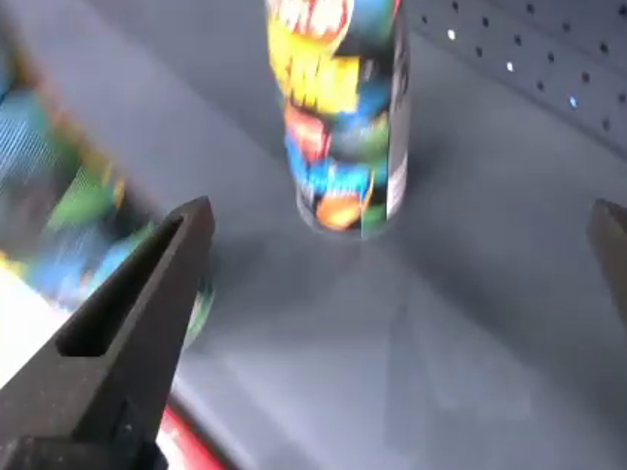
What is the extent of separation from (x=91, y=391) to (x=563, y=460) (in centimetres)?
23.0

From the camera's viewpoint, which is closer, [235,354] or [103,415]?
[103,415]

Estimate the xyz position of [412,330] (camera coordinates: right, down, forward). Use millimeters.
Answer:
(54, 52, 261)

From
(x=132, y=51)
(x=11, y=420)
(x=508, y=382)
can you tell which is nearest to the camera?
(x=11, y=420)

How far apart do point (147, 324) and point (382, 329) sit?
0.621ft

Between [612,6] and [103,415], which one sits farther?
[612,6]

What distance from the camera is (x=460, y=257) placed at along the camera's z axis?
27.7cm

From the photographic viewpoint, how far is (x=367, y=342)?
26.0cm

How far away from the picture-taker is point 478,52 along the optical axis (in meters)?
0.333

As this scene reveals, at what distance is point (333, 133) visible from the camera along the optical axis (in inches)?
7.82

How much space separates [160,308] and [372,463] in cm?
17.8

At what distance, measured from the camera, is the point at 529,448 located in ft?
0.748

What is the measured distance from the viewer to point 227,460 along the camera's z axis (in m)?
0.240

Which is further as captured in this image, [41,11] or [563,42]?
[41,11]

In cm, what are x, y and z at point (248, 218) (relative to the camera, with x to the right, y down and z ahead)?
(-3.9, -1.0, 30.2)

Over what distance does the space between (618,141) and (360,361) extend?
21.6cm

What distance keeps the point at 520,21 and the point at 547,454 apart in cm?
25.0

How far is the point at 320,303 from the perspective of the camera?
27.3 cm

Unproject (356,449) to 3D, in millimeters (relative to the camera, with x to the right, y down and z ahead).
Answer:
(21, 104, 236)

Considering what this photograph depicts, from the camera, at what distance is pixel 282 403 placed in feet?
0.820

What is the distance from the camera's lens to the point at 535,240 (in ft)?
0.910

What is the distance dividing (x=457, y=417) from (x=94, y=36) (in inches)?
14.70

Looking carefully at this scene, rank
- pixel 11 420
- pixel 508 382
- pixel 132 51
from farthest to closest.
pixel 132 51 → pixel 508 382 → pixel 11 420
